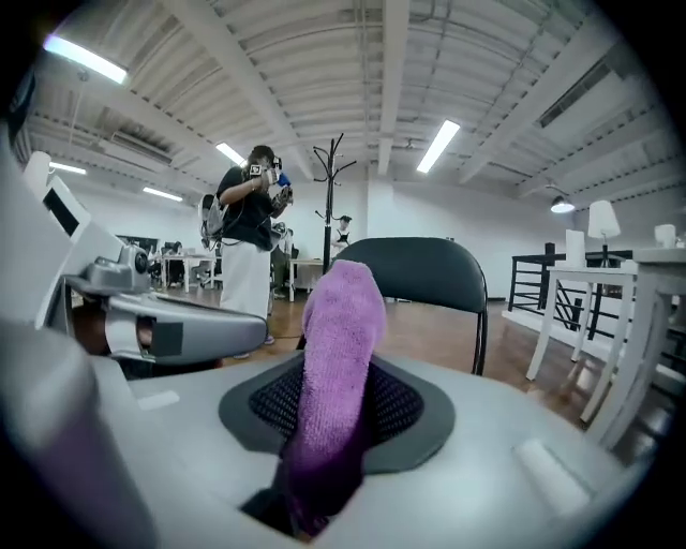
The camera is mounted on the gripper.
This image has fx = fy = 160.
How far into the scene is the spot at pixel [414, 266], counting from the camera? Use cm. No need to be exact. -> ~38 centimeters
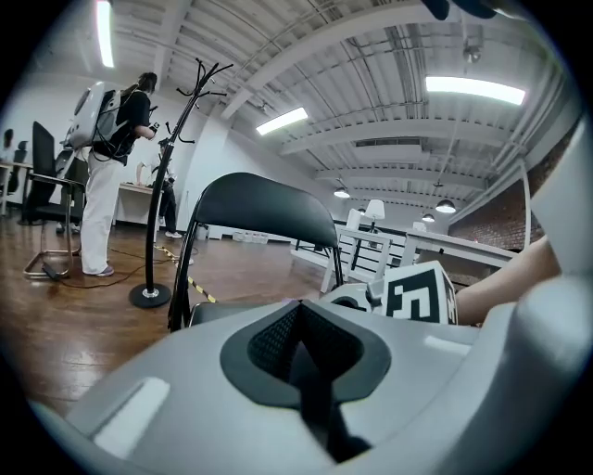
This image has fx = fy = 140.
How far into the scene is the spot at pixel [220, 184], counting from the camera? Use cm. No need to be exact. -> ~34 centimeters
